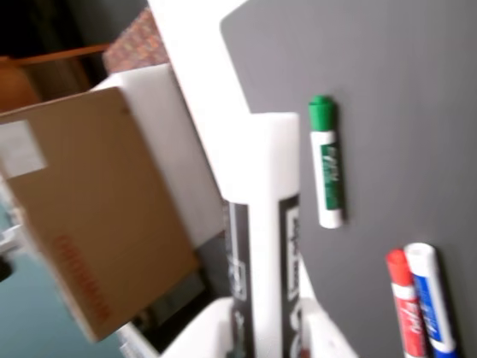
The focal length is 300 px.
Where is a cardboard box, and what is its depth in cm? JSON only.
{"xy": [105, 228], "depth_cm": 55.1}
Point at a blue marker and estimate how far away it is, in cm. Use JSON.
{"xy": [421, 255], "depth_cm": 22.4}
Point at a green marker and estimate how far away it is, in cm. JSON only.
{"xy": [321, 107], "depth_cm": 23.3}
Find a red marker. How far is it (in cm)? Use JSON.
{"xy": [413, 335], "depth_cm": 25.0}
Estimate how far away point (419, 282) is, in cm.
22.8
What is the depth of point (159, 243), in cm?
61.8
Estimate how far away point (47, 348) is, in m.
2.590
